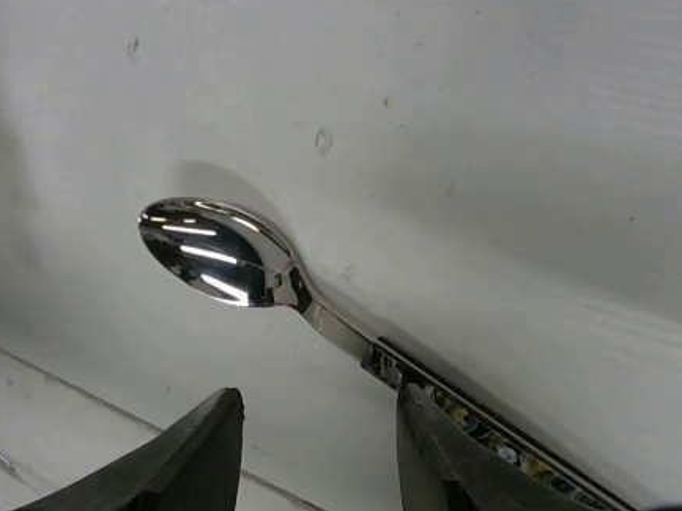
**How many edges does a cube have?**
A cube has 12 edges.

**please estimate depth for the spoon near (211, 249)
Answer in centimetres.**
22.4 centimetres

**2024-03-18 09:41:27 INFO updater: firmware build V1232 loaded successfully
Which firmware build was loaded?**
The firmware build loaded was V1232.

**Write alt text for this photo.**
A shiny metal spoon with a dark patterned handle lies on a scuffed white surface near two black gripper fingers.

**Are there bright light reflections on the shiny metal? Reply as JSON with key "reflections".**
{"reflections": true}

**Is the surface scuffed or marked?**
Yes, it has small marks.

